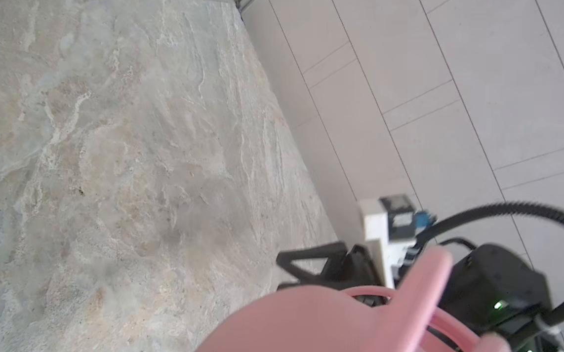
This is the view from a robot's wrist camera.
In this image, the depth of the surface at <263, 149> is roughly 68.2 centimeters.
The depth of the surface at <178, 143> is 50.5 centimeters.
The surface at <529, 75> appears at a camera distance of 65.0 centimeters.
